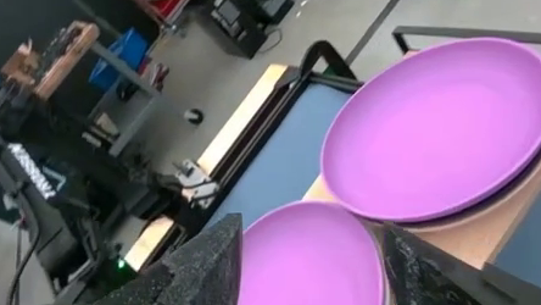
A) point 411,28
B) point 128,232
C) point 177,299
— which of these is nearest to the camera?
point 177,299

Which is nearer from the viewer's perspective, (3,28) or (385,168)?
(385,168)

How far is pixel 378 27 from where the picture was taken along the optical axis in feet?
7.123

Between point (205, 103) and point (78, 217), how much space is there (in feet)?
8.644

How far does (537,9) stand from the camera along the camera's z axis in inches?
60.52

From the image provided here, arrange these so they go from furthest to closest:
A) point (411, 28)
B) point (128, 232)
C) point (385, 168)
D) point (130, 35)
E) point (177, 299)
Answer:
1. point (130, 35)
2. point (128, 232)
3. point (411, 28)
4. point (385, 168)
5. point (177, 299)

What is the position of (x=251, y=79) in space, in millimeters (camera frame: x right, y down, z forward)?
(-133, -508, 2786)

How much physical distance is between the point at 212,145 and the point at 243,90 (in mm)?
1886

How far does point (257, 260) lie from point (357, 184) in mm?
133

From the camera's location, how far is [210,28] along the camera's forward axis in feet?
10.043

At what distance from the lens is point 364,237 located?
32.6 centimetres

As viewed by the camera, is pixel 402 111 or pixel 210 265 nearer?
pixel 210 265

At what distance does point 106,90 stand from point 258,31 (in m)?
1.562

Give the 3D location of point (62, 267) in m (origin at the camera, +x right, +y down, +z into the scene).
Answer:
(-0.249, 0.138, 0.466)

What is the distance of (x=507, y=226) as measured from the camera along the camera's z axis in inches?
11.34

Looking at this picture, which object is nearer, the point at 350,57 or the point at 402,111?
the point at 402,111

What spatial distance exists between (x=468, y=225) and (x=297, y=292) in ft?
0.535

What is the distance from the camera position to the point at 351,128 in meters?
0.409

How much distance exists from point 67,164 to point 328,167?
45.6cm

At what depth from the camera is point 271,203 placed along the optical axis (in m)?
0.693

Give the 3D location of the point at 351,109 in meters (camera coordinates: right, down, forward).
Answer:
(0.085, -0.045, 0.415)

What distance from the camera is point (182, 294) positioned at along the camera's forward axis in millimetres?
63

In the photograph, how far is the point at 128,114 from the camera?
117.51 inches
